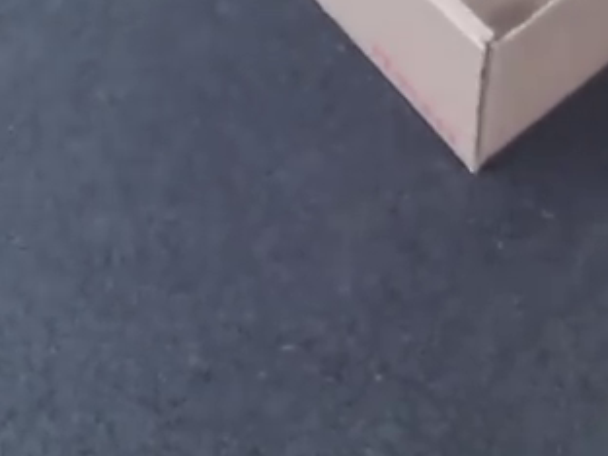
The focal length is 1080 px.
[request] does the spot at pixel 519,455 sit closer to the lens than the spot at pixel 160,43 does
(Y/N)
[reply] Y
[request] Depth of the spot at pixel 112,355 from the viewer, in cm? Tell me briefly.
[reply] In this image, the depth of the spot at pixel 112,355 is roughly 34.6 centimetres.
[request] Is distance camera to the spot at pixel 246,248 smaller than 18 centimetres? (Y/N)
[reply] N
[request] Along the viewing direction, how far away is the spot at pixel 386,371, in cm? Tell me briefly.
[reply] The distance from the camera to the spot at pixel 386,371 is 33.5 centimetres.
